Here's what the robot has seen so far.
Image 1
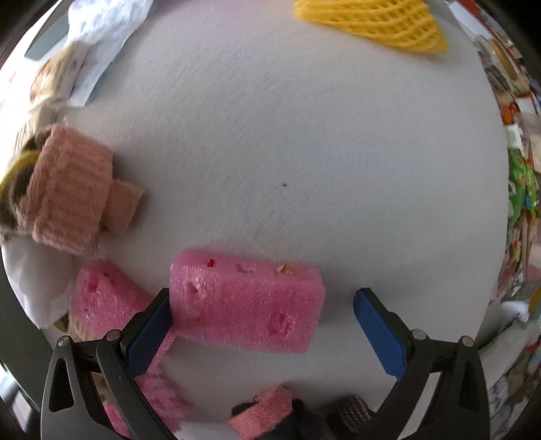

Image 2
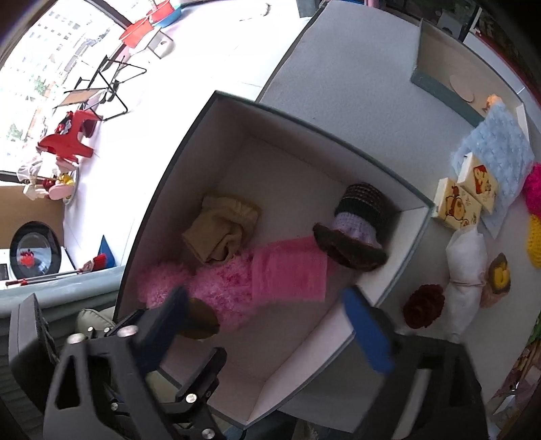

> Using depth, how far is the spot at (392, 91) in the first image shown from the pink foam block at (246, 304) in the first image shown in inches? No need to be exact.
6
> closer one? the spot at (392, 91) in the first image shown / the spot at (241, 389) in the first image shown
spot at (392, 91) in the first image shown
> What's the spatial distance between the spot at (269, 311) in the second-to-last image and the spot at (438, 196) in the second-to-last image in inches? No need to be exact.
6
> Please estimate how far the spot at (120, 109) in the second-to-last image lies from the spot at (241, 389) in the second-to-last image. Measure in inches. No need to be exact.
9
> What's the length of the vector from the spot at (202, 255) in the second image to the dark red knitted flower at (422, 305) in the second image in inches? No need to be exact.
10
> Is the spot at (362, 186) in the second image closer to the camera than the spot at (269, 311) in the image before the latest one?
No.
